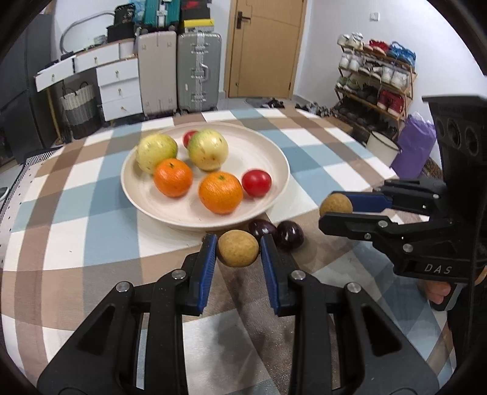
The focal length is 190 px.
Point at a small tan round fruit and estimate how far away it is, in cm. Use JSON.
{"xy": [238, 252], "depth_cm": 11.1}
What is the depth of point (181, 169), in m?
0.217
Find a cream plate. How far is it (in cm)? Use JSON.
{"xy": [275, 158], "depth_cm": 27.8}
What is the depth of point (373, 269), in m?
0.172
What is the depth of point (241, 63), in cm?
193.0
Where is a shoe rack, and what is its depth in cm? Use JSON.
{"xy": [377, 82], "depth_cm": 109.1}
